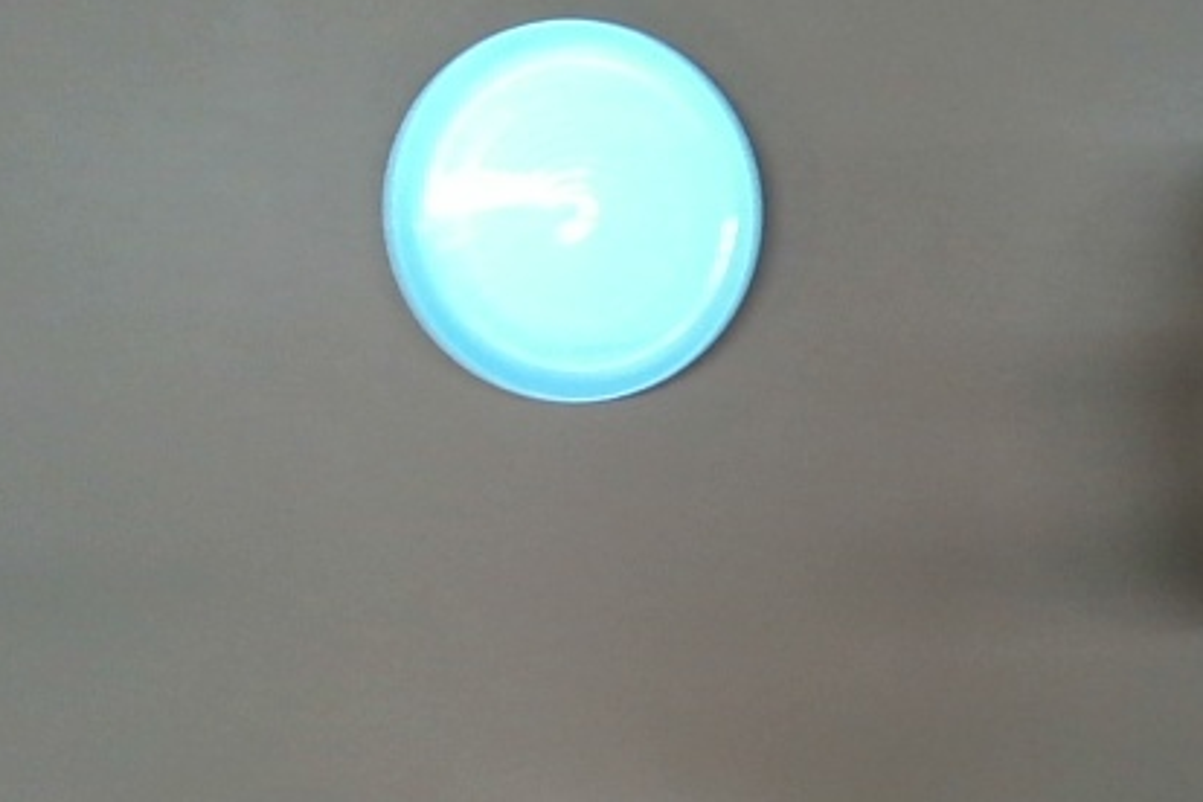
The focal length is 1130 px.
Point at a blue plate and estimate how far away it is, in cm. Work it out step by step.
Pixel: (570, 175)
Edges: (572, 21), (572, 399)
Size in the image = 399 - 21 = 378 px
Actual size: about 18.4 cm
Depth = focal length * actual size / size in the image = 1130 * 18.4 / 378 = 55.0 cm
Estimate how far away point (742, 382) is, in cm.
59.2
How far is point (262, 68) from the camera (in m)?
0.565
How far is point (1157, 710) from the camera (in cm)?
62.5
